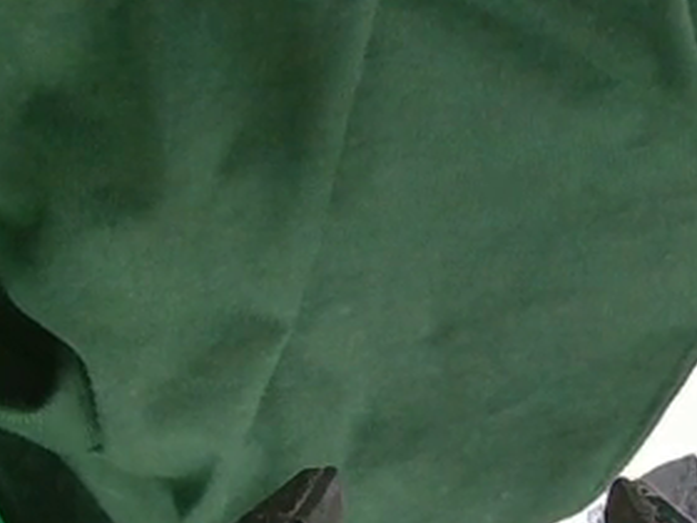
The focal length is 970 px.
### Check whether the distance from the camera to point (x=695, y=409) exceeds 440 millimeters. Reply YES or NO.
NO.

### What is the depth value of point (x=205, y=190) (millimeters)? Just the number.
195

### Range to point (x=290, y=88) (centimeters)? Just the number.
19.0

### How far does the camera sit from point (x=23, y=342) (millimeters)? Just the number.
221

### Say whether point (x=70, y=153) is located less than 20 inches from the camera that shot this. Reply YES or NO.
YES.

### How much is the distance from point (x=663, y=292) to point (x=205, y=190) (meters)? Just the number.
0.112

